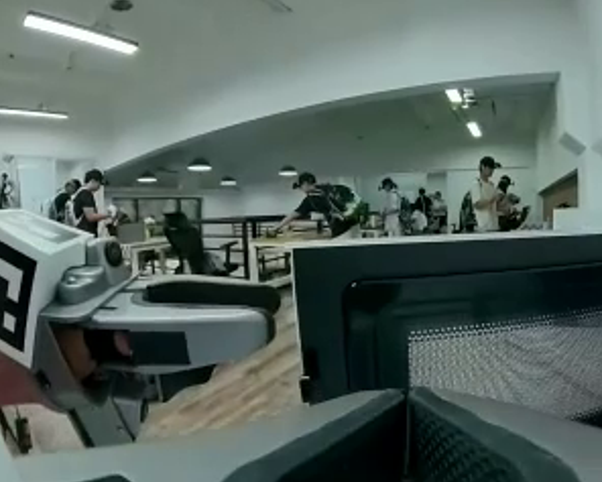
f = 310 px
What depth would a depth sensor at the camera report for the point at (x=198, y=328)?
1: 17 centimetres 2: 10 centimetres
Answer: 1: 17 centimetres
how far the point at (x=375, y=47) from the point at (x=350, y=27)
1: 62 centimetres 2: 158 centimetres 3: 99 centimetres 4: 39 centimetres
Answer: 4: 39 centimetres
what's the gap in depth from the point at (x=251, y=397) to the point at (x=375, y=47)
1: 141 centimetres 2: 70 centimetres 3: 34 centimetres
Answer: 2: 70 centimetres
